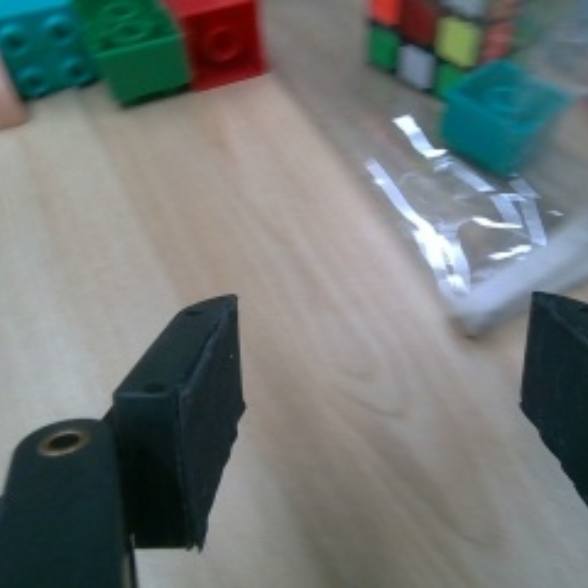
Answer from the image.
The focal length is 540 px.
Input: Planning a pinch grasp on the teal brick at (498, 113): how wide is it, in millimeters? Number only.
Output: 34
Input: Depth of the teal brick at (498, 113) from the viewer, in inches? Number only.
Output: 7.1
